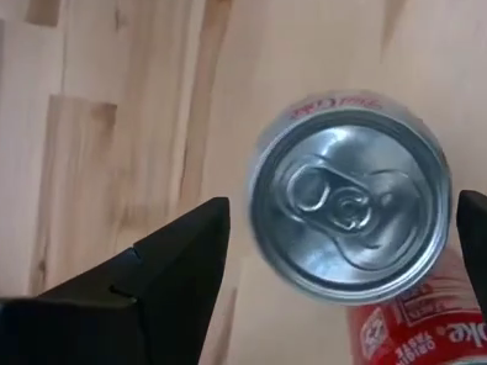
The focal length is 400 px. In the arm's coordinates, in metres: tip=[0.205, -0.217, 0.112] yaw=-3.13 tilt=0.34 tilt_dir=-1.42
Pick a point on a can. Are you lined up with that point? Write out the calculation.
Can: at (350, 181)
Going straight down, the gripper lands at: (333, 214)
Offset right in the picture ~ 0.004 m
Offset up in the picture ~ 0.009 m
Picture right, in the arm's axes = (cos(yaw), sin(yaw)) = (cos(-3.13), sin(-3.13)) = (-1.000, -0.012)
Picture up, in the arm's axes = (-sin(yaw), cos(yaw)) = (0.012, -1.000)
Move = offset right * picture right + offset up * picture up = 0.004 * (-1.000, -0.012) + 0.009 * (0.012, -1.000) = (-0.004, -0.009) m
New position = tip + move = (0.205, -0.217) + (-0.004, -0.009) = (0.201, -0.226) m
Distance to move = sqrt((-0.004)**2 + (-0.009)**2) = 0.010 m
Lined up (within 0.02 m)? 0.010 < 0.02, so yes
